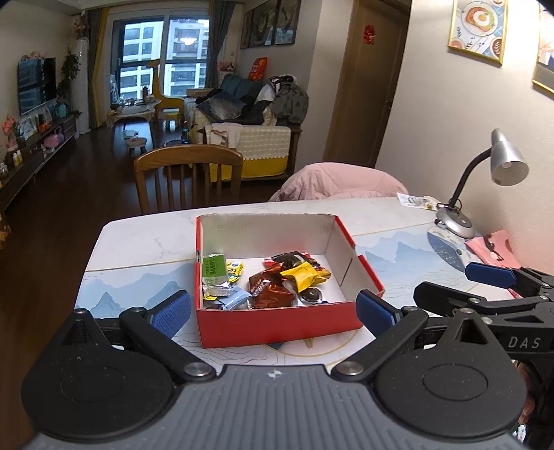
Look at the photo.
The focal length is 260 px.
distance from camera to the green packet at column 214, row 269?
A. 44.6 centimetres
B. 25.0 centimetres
A.
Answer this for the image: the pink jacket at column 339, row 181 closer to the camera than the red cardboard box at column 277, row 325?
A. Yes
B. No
B.
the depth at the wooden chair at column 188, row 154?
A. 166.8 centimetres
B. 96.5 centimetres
B.
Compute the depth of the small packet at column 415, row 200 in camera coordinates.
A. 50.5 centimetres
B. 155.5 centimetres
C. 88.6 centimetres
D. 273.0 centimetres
C.
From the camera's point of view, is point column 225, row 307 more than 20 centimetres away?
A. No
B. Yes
B.
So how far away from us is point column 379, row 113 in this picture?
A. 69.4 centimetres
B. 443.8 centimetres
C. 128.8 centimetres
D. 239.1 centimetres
D.
